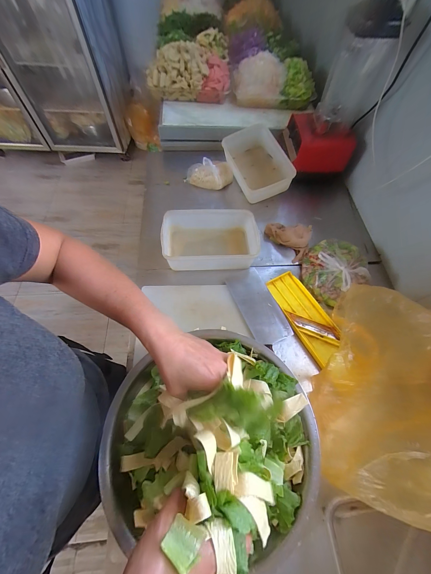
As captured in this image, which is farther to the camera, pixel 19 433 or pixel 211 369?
pixel 211 369

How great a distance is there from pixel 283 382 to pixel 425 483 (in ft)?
0.76

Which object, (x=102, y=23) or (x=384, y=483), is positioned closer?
(x=384, y=483)

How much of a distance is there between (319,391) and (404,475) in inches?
6.62

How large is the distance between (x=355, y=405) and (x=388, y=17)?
881mm

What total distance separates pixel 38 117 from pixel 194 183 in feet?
5.03

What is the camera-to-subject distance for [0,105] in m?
1.52

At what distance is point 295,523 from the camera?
0.35 metres

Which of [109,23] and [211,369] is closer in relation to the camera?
[211,369]

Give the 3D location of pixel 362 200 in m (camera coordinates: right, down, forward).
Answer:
(0.517, -0.307, 0.799)

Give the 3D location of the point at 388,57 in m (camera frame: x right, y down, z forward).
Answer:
(0.466, -0.617, 0.610)

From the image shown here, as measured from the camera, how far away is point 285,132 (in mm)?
880

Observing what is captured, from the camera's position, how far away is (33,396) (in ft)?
0.60

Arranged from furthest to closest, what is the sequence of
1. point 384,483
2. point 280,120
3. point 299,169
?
point 280,120
point 299,169
point 384,483

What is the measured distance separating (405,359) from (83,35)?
212.9 cm

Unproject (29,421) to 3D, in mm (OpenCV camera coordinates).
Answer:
(-146, 106, 178)

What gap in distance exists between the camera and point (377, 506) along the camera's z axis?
1.250 feet

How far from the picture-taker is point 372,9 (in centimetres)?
49.7

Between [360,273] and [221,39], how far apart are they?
47.68 inches

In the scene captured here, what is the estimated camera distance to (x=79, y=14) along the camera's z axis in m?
1.24

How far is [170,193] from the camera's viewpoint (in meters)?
0.91

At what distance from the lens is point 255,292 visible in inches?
25.72

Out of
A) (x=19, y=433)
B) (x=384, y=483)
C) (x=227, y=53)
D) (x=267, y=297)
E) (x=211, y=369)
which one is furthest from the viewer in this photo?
(x=227, y=53)
